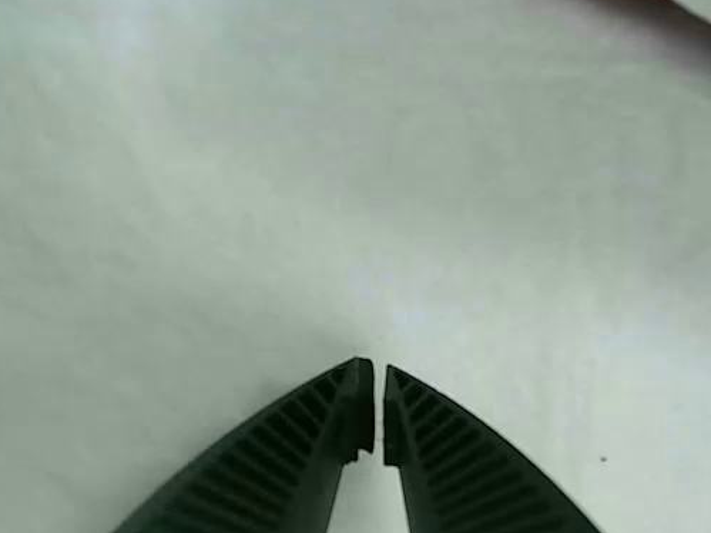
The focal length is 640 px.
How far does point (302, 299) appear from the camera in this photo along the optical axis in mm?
131

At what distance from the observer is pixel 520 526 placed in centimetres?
8.3

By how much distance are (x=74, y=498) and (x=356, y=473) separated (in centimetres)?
5.4

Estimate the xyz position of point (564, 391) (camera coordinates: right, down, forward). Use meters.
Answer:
(0.044, 0.026, 0.132)

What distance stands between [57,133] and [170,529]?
8.2 centimetres

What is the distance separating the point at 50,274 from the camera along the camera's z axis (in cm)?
12.9

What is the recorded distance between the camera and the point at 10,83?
0.429 ft

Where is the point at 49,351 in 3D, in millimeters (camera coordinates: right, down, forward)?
(-59, 16, 129)

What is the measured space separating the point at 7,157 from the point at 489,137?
95 millimetres

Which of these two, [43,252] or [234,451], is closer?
[234,451]

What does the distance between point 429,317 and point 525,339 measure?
2.1 centimetres

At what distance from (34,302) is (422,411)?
0.077 meters

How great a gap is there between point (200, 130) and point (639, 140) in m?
0.091

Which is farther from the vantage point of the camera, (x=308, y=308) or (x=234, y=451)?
(x=308, y=308)

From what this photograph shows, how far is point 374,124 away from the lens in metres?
0.133

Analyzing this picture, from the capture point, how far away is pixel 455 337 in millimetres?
132

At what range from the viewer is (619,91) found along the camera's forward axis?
0.442ft

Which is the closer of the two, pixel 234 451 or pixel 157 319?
pixel 234 451

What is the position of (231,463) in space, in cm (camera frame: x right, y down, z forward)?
(-1.9, 3.0, 9.8)

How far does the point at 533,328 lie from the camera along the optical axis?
132 mm

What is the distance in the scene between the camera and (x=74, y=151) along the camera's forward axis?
0.428 feet
